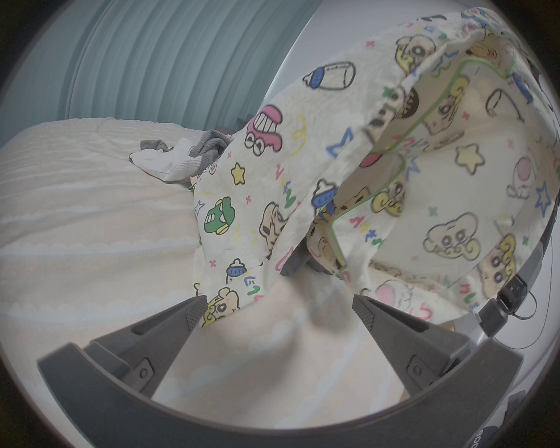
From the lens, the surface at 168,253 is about 15.1 cm away.
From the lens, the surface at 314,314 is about 17.4 cm away.
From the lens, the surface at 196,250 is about 17.6 cm away.
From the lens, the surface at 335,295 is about 21.5 cm away.
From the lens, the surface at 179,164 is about 23.9 cm away.
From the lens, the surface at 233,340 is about 11.4 cm away.
